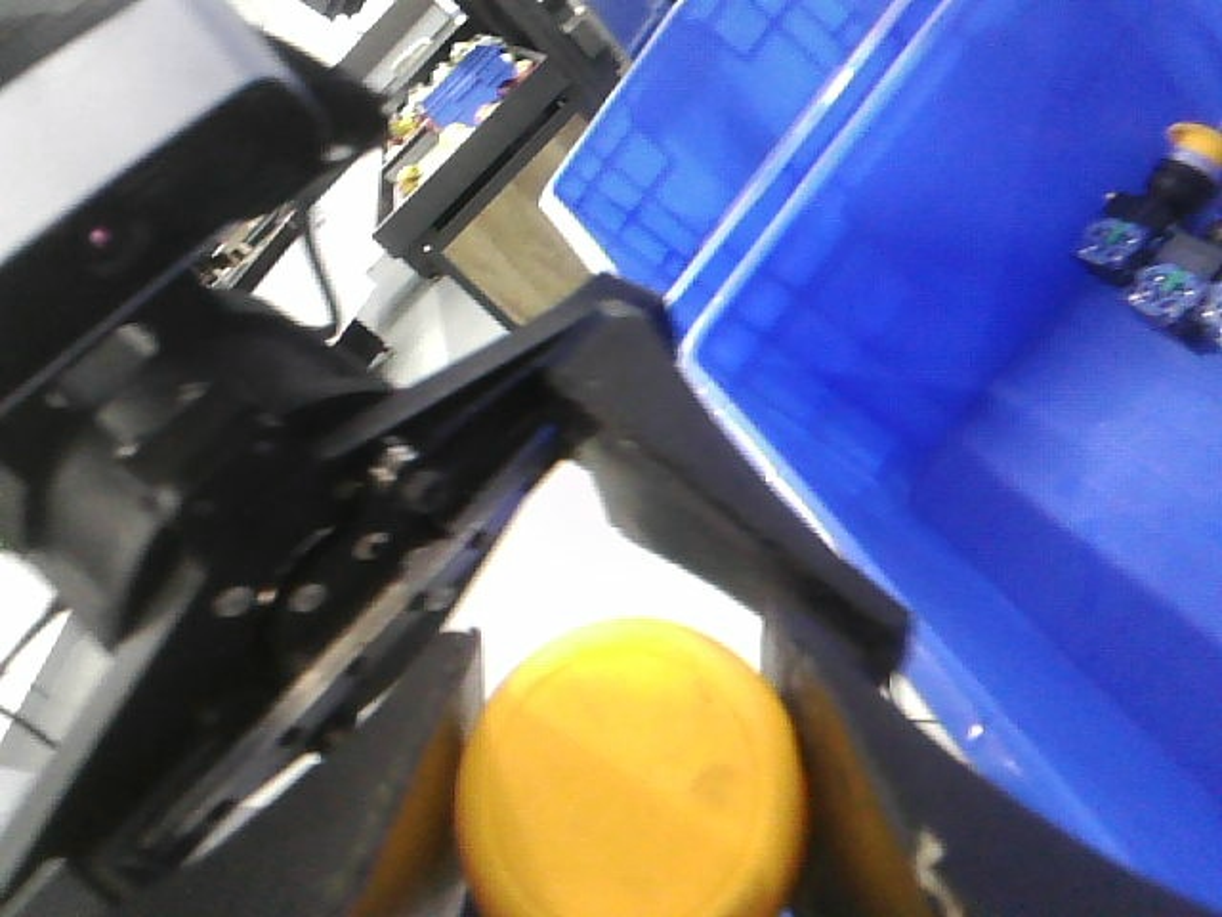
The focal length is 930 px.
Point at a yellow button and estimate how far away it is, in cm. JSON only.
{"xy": [631, 774], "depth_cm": 9.1}
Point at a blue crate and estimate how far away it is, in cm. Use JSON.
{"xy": [905, 344], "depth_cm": 48.9}
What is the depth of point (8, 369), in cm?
12.8
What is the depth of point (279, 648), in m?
0.153
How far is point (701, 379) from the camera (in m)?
0.445
